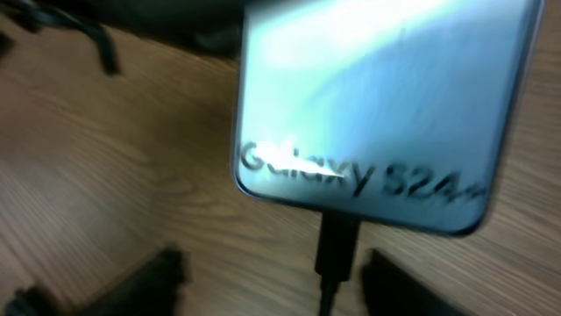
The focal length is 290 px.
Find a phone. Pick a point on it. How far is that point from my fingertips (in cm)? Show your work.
Where the fingertips would meet: at (277, 261), depth: about 9.5 cm
Phone: at (380, 79), depth: about 7.3 cm
Ahead = object depth - fingertip depth = 7.3 - 9.5 = -2.2 cm
Right of the fingertips: about 2.7 cm
Down from the fingertips: about -5.5 cm
Total distance = sqrt(ahead^2 + right^2 + down^2) = sqrt((-2.2)^2 + 2.7^2 + (-5.5)^2) = 6.5 cm
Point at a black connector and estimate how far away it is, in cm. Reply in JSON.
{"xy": [342, 238], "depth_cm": 9.6}
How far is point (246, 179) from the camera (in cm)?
9.1
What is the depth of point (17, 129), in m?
0.425
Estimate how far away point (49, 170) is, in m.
0.386
